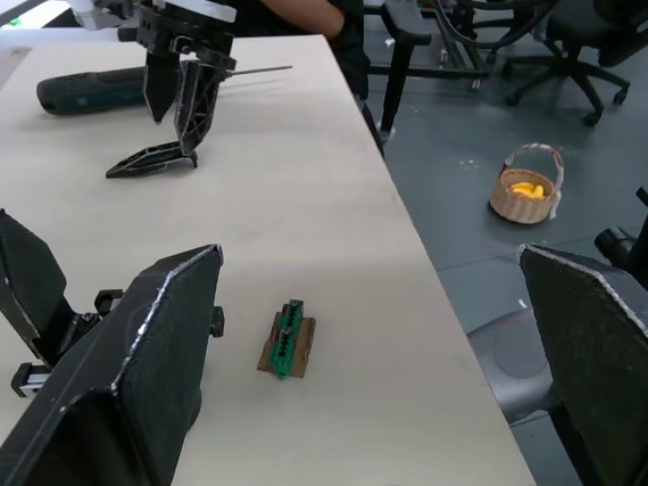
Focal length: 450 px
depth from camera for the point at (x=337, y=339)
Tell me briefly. Its depth is about 10.9 in.
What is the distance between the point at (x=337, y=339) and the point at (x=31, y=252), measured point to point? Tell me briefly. Around 6.7 in, point to point.
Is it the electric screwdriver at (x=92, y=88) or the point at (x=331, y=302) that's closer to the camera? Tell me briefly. The point at (x=331, y=302), it seems.
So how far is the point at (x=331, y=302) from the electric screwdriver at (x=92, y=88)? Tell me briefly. Approximately 13.1 in.
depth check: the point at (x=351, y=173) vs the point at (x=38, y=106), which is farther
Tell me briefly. The point at (x=38, y=106), I'd say.
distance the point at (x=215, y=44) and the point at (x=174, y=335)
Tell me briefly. Roughly 11.9 in.
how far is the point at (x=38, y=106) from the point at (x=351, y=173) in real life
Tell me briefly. Looks like 14.2 in.
